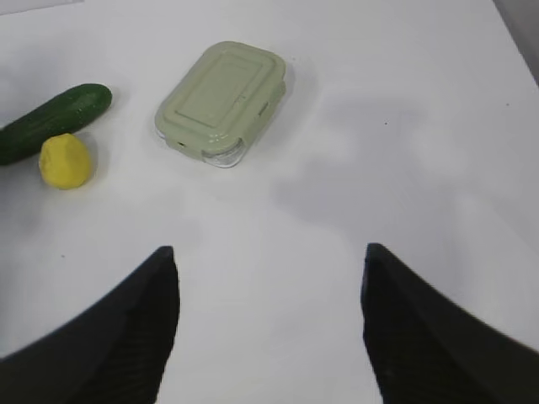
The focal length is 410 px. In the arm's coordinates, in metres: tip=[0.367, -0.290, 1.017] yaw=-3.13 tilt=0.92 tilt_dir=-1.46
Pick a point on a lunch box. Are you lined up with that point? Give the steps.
Lunch box: at (221, 101)
Going straight down, the gripper lands at: (302, 358)
Error right in the image ≈ -0.068 m
Error up in the image ≈ 0.238 m
Image right, in the arm's axes = (cos(yaw), sin(yaw)) = (cos(-3.13), sin(-3.13)) = (-1.000, -0.012)
Image up, in the arm's axes = (-sin(yaw), cos(yaw)) = (0.012, -1.000)
Move = error right × image right + error up × image up = -0.068 × (-1.000, -0.012) + 0.238 × (0.012, -1.000) = (0.071, -0.237) m
New position = tip + move = (0.367, -0.290) + (0.071, -0.237) = (0.438, -0.527) m
Length of the move = √(0.071² + (-0.237)²) = 0.247 m
Lined up (within 0.02 m)? 0.247 ≥ 0.02, so no
